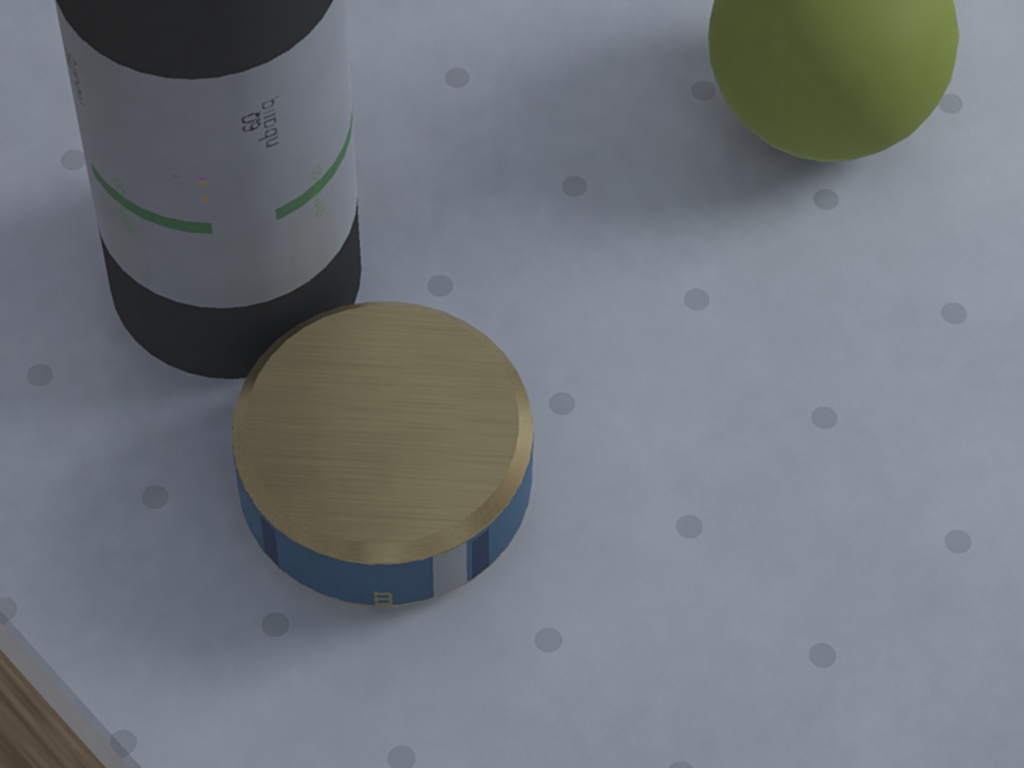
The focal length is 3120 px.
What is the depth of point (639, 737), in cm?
86.7
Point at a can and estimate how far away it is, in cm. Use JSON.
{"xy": [383, 453], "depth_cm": 87.2}
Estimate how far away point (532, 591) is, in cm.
88.9
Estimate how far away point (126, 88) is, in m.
0.805
